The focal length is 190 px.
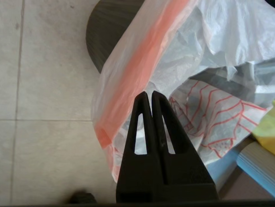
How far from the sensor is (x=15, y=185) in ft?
1.58

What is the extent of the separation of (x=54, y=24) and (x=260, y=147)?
84.2 centimetres

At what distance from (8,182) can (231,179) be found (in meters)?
1.19

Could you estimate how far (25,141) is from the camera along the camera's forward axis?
432 millimetres

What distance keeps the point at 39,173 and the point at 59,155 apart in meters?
0.07

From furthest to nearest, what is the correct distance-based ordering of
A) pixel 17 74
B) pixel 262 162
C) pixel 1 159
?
pixel 262 162 > pixel 1 159 > pixel 17 74

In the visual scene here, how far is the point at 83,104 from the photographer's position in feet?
1.50

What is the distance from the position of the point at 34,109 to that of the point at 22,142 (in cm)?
9.2

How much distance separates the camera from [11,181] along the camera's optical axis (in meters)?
0.47

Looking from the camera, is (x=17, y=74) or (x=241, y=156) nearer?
(x=17, y=74)

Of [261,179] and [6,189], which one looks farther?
[261,179]

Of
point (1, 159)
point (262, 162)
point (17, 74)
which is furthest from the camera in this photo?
point (262, 162)

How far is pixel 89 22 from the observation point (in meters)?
0.37

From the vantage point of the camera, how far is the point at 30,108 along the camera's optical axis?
0.40 m

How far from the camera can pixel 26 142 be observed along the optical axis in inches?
17.15

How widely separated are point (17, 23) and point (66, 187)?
0.47 meters

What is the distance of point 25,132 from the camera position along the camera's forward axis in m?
0.42

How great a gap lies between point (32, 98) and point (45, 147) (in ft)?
0.46

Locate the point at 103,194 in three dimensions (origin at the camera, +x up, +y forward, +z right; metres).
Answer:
(-0.330, 0.668, -0.125)

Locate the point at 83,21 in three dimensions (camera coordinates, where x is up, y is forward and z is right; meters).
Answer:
(0.165, 0.372, -0.110)

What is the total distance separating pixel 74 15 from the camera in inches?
14.10

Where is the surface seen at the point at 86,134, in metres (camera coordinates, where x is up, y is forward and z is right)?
(-0.084, 0.501, -0.141)

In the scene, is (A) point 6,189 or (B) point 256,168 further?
(B) point 256,168
